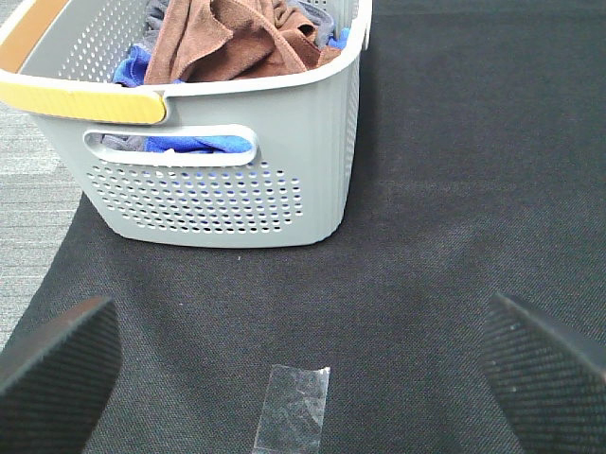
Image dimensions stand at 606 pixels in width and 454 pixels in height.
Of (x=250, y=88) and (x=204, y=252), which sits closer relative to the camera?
(x=250, y=88)

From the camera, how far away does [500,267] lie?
1.317 feet

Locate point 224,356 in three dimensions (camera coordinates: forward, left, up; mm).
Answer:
(370, 60, -118)

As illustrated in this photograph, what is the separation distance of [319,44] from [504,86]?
223 millimetres

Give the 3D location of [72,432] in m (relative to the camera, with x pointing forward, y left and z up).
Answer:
(0.098, 0.048, -0.047)

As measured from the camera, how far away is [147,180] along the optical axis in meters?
0.357

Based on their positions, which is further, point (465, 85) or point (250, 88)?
point (465, 85)

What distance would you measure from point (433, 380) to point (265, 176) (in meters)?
0.194

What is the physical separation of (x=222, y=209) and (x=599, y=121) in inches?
16.28

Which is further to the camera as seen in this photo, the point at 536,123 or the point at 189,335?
the point at 536,123

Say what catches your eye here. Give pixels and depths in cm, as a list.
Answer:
- grey perforated basket (218,195): 36.4 cm
- brown plush towel (232,38): 45.2 cm

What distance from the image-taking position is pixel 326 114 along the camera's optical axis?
0.308m

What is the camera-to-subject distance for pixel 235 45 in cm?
45.6

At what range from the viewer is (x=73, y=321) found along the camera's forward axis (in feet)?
0.329

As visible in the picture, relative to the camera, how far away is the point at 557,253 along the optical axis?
0.406 metres

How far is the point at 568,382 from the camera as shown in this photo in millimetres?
88

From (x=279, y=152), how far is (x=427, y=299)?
177 millimetres

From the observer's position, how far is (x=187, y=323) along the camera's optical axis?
39.0 cm
